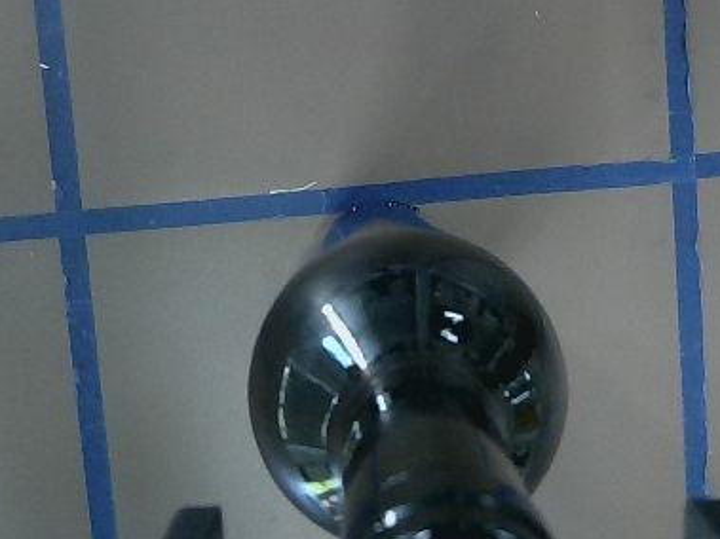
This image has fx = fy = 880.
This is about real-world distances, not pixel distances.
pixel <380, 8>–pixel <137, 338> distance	0.161 meters
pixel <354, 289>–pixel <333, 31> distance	0.172 meters
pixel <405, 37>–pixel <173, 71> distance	0.090 meters
